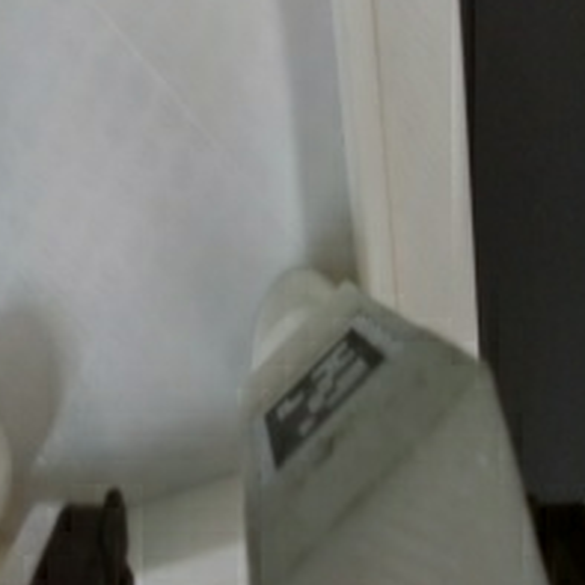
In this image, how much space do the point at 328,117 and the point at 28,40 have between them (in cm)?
9.1

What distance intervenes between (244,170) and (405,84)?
0.171 feet

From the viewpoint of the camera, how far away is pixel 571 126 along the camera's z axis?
0.15m

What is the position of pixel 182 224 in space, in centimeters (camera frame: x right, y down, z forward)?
(-3.5, -1.2, 14.8)

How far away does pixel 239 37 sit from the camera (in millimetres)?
141

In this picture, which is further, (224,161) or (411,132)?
(224,161)

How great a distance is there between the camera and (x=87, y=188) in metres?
0.15

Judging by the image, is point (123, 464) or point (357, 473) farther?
point (123, 464)

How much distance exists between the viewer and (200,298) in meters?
0.15

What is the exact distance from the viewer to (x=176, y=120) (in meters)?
0.14

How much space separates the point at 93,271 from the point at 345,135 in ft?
0.27

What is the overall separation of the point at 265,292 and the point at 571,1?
0.348ft

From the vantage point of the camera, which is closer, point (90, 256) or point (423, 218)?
point (423, 218)

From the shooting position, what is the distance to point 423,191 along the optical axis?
12.3cm

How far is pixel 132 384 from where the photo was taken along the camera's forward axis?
155 millimetres

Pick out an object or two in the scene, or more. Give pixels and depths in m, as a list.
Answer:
- black table [547, 141]: 0.149 m

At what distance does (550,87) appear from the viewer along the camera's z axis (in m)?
0.15

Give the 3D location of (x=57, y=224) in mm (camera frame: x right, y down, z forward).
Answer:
(-74, -12, 147)
